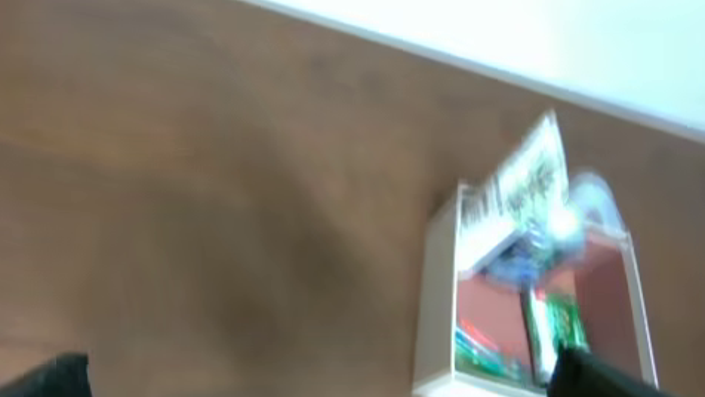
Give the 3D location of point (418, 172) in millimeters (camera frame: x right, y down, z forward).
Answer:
(81, -32, 614)

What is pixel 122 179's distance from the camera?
50.3 centimetres

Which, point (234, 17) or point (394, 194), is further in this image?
point (234, 17)

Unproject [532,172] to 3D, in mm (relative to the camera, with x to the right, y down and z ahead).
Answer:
(143, -21, 400)

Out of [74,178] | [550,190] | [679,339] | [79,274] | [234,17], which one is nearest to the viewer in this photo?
[550,190]

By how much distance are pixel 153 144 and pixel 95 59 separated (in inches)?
6.01

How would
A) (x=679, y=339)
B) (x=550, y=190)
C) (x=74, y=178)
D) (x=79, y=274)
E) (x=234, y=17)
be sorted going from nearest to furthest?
(x=550, y=190) → (x=79, y=274) → (x=74, y=178) → (x=679, y=339) → (x=234, y=17)

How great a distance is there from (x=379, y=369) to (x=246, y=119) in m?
0.332

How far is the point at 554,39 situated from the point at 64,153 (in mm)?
652

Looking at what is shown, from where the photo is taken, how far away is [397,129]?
644mm

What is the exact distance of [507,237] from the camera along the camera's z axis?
1.432 feet

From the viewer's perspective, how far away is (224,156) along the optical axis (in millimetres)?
553

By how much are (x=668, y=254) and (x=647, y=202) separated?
0.255 feet

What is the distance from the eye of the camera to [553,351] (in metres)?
0.494

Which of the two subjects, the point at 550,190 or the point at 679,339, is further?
the point at 679,339

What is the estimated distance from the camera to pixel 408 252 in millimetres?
548

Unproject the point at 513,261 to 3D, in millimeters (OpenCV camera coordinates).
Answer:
(163, 65, 507)

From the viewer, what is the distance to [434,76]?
0.718m

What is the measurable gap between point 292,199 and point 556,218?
27.0 centimetres

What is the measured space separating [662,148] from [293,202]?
0.576m

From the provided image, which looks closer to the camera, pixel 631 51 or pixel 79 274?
pixel 79 274

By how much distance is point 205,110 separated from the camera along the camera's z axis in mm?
581

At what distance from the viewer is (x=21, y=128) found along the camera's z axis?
1.654 feet
